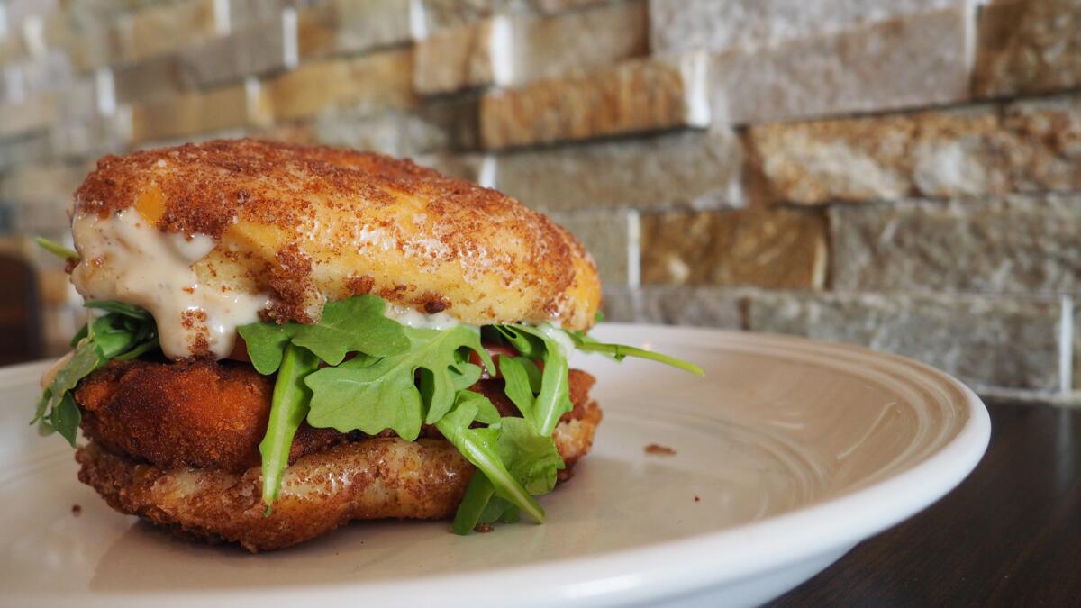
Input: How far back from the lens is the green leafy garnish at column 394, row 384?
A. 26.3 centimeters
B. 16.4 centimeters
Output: A. 26.3 centimeters
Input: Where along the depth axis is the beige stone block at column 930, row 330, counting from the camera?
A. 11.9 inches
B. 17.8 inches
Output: B. 17.8 inches
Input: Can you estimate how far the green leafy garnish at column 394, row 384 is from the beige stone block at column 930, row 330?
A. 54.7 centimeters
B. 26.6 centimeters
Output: B. 26.6 centimeters
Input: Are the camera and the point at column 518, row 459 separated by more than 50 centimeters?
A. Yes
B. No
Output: B. No
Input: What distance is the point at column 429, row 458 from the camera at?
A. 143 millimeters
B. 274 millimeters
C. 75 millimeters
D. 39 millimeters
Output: B. 274 millimeters
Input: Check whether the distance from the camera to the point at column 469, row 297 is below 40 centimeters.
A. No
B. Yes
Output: B. Yes
